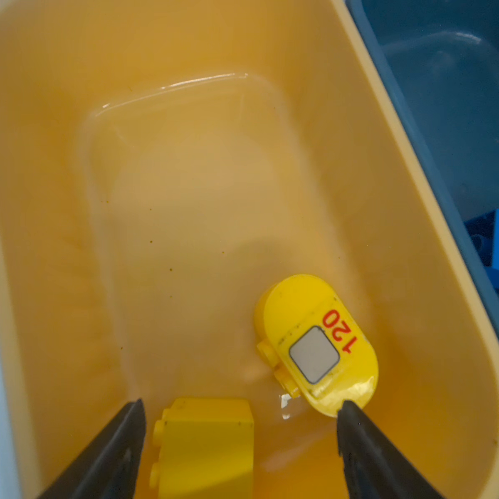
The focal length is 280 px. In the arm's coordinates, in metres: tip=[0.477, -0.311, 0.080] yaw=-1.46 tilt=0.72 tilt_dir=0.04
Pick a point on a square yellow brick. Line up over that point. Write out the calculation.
Square yellow brick: pixel (205, 445)
Spot straight below the gripper: (231, 385)
Error right in the image ≈ -0.012 m
Error up in the image ≈ -0.017 m
Image right, in the arm's axes = (cos(yaw), sin(yaw)) = (cos(-1.46), sin(-1.46)) = (0.111, -0.994)
Image up, in the arm's axes = (-sin(yaw), cos(yaw)) = (0.994, 0.111)
Move = error right * image right + error up * image up = -0.012 * (0.111, -0.994) + (-0.017) * (0.994, 0.111) = (-0.018, 0.010) m
Goal = tip + move = (0.477, -0.311) + (-0.018, 0.010) = (0.459, -0.301) m
Distance to move = sqrt((-0.018)^2 + 0.010^2) = 0.021 m
Lined up already (within 0.02 m)? 0.021 >= 0.02, so no
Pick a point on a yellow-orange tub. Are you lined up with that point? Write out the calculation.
Yellow-orange tub: pixel (29, 215)
Spot straight below the gripper: (231, 385)
Error right in the image ≈ -0.084 m
Error up in the image ≈ 0.070 m
Image right, in the arm's axes = (cos(yaw), sin(yaw)) = (cos(-1.46), sin(-1.46)) = (0.111, -0.994)
Image up, in the arm's axes = (-sin(yaw), cos(yaw)) = (0.994, 0.111)
Move = error right * image right + error up * image up = -0.084 * (0.111, -0.994) + 0.070 * (0.994, 0.111) = (0.060, 0.091) m
Goal = tip + move = (0.477, -0.311) + (0.060, 0.091) = (0.537, -0.220) m
Distance to move = sqrt(0.060^2 + 0.091^2) = 0.109 m
Lined up (within 0.02 m)? 0.109 >= 0.02, so no
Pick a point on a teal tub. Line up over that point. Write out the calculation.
Teal tub: pixel (495, 108)
Spot straight below the gripper: (231, 385)
Error right in the image ≈ 0.188 m
Error up in the image ≈ 0.169 m
Image right, in the arm's axes = (cos(yaw), sin(yaw)) = (cos(-1.46), sin(-1.46)) = (0.111, -0.994)
Image up, in the arm's axes = (-sin(yaw), cos(yaw)) = (0.994, 0.111)
Move = error right * image right + error up * image up = 0.188 * (0.111, -0.994) + 0.169 * (0.994, 0.111) = (0.189, -0.168) m
Goal = tip + move = (0.477, -0.311) + (0.189, -0.168) = (0.666, -0.479) m
Distance to move = sqrt(0.189^2 + (-0.168)^2) = 0.253 m
Lined up already (within 0.02 m)? 0.253 >= 0.02, so no
